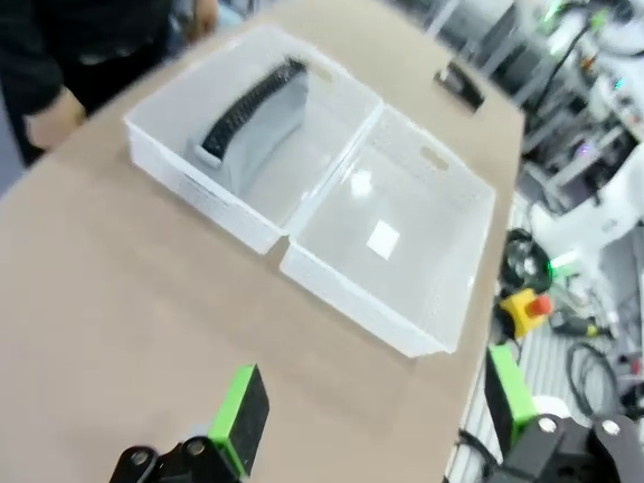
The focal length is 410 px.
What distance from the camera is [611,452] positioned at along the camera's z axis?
0.070 meters

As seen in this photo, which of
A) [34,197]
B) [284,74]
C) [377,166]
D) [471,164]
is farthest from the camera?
[471,164]

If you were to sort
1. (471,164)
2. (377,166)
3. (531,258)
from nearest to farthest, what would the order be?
(377,166), (471,164), (531,258)

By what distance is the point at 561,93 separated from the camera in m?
2.030

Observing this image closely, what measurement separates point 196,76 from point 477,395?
66.2 cm

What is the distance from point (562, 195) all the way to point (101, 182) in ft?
9.293

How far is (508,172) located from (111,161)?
0.701m

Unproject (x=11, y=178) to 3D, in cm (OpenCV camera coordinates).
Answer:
(-116.0, -24.2, 118.9)

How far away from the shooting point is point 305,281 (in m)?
0.441

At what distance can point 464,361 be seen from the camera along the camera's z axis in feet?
1.637

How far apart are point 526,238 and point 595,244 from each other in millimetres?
168

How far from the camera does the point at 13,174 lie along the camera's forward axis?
3.924 ft

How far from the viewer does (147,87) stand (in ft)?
1.606

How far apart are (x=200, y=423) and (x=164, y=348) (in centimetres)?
8.0

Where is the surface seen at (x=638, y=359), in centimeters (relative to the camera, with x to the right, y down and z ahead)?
(105.5, 38.8, 101.5)

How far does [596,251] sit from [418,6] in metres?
2.887

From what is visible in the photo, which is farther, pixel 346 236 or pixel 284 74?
pixel 346 236

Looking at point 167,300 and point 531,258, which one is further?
point 531,258

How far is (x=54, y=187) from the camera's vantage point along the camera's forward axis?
38.1 centimetres

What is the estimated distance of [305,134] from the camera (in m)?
0.561

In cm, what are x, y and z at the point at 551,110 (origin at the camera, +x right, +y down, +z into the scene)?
(139.3, -81.2, 210.9)

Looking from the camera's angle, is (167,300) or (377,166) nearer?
(167,300)

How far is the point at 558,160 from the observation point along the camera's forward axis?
7.935 feet
